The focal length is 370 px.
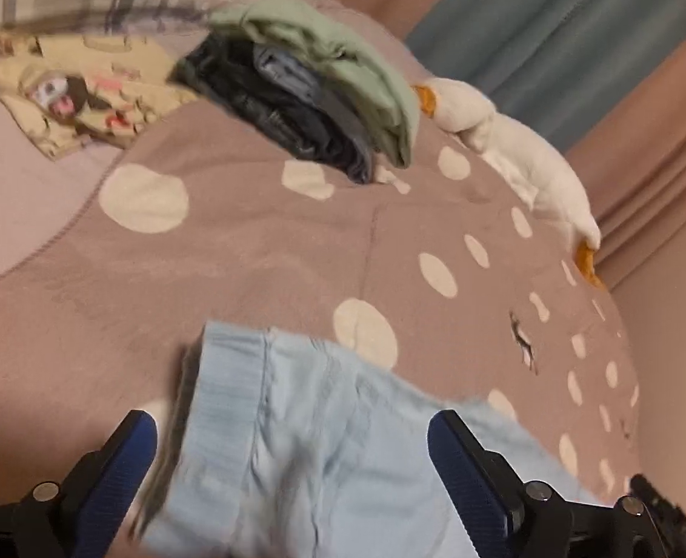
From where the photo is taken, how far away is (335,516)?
162 millimetres

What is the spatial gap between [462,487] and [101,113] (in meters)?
0.32

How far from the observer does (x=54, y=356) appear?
0.441 feet

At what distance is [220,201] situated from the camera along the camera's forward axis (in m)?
0.27

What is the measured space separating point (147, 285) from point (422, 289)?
282 mm

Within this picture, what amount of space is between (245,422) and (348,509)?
0.08 meters

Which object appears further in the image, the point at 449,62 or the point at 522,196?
the point at 449,62

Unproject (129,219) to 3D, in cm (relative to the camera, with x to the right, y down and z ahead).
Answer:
(-13.6, -4.1, 21.1)

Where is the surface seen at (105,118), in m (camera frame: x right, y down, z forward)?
(-0.179, -0.131, 0.230)

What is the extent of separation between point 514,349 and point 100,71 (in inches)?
23.14

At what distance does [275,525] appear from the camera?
136 mm

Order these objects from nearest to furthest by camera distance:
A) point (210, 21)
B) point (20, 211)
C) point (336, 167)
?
point (20, 211), point (210, 21), point (336, 167)

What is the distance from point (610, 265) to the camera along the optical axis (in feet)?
4.86

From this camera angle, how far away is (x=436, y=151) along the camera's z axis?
0.62m

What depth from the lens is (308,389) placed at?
17.2cm

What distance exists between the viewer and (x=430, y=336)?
0.35 metres

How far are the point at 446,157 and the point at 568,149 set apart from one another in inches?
41.62

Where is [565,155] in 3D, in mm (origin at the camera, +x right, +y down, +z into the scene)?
(936, -524, 1302)

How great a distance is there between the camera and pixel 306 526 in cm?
14.7

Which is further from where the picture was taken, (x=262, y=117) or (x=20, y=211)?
(x=262, y=117)

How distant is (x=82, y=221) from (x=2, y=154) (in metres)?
0.10

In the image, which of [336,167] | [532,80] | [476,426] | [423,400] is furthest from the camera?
[532,80]

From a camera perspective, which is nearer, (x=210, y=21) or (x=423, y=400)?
(x=423, y=400)
